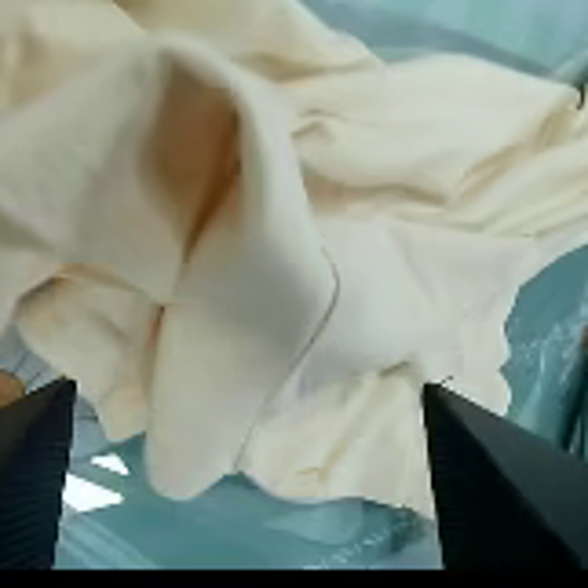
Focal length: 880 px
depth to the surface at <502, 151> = 17.9 in.
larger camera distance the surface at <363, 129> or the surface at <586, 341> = The surface at <586, 341>.
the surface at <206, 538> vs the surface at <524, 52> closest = The surface at <206, 538>.
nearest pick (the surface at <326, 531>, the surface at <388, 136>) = The surface at <388, 136>.
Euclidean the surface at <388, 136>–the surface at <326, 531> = 8.4 in.
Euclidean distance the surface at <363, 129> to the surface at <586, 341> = 19.5 in.
